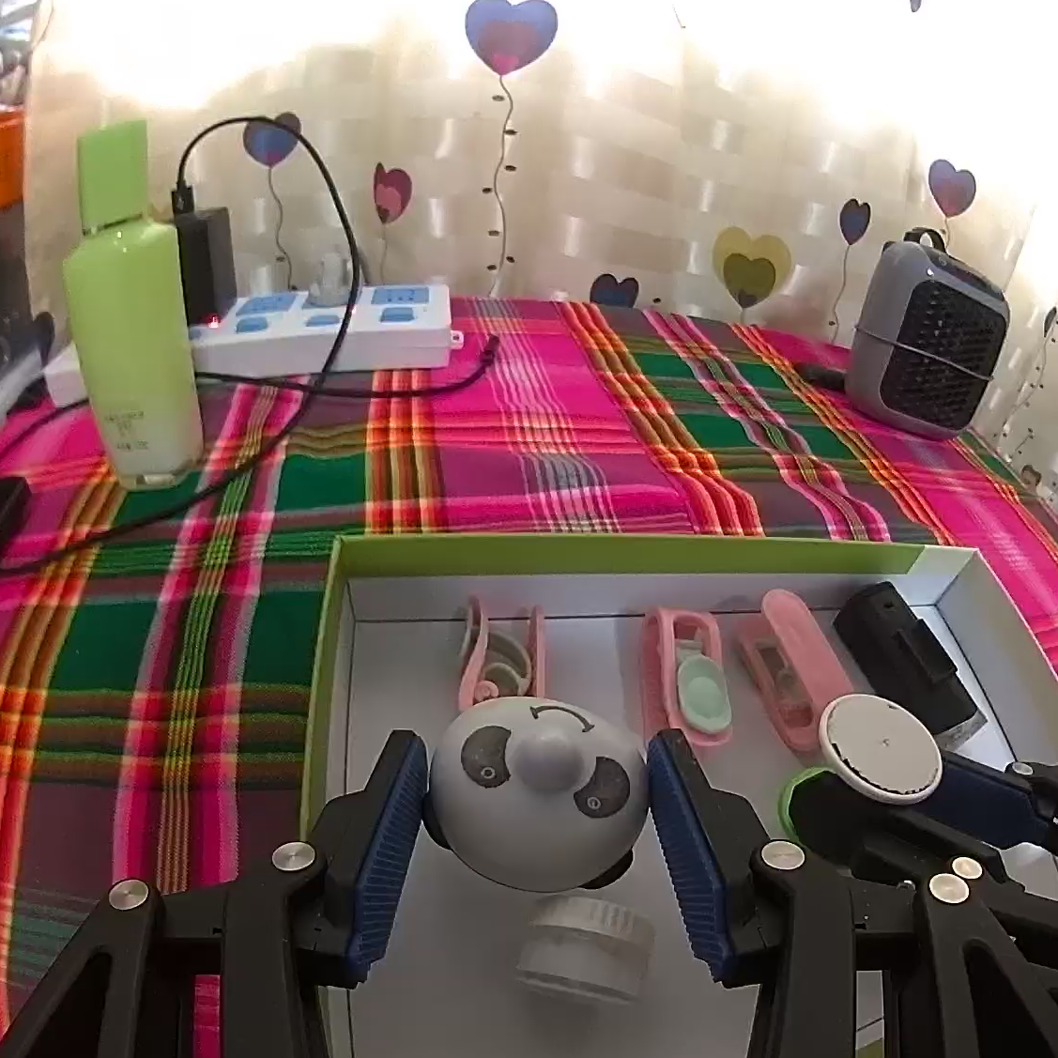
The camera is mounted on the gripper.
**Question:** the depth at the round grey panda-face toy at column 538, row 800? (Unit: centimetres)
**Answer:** about 10.4 centimetres

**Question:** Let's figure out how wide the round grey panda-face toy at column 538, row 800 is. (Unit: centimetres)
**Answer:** about 4.4 centimetres

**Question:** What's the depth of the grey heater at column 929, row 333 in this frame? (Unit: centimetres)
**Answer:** about 28.0 centimetres

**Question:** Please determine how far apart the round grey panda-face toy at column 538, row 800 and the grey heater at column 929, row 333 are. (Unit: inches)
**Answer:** about 14.6 inches

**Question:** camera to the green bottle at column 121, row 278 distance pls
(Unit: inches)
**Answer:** about 5.6 inches

